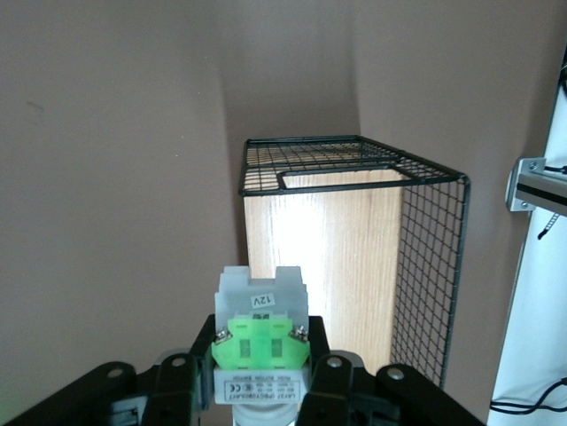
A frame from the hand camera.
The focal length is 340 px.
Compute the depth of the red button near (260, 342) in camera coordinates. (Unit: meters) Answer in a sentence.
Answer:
It's roughly 0.130 m from the lens.
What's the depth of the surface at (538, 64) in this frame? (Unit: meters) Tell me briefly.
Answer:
About 0.461 m.
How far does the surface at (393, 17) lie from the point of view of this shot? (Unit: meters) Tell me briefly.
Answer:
0.425 m from the camera.
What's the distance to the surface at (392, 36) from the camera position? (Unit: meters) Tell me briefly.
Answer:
Roughly 0.432 m.
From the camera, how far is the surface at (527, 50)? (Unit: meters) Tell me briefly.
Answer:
Estimated at 0.454 m.
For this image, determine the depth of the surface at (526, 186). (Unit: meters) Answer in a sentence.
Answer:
That's 0.487 m.
